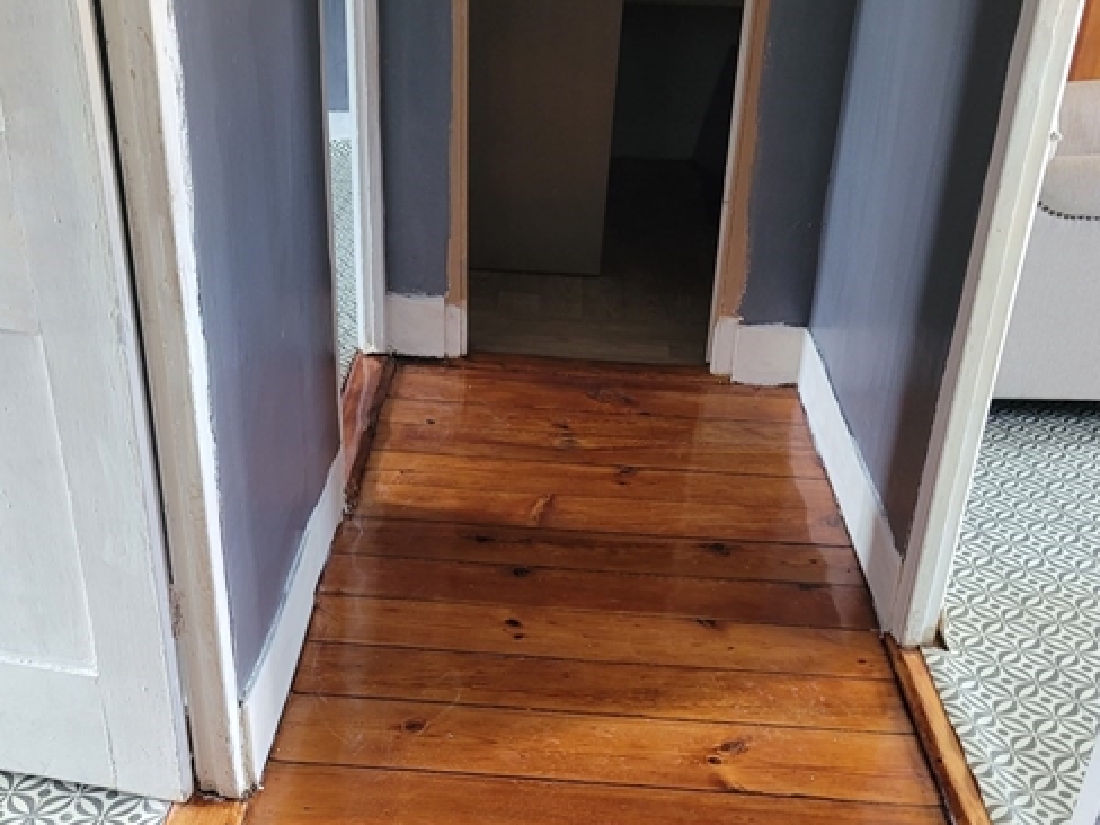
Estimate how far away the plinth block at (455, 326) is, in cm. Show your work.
Opposite edges: (455, 302), (455, 359)
Real span ≈ 15.1 cm
Span in the image = 359 - 302 = 57 px
Focal length ≈ 1300 px
Depth = focal length * real span / span in the image = 1300 * 15.1 / 57 = 344.4 cm
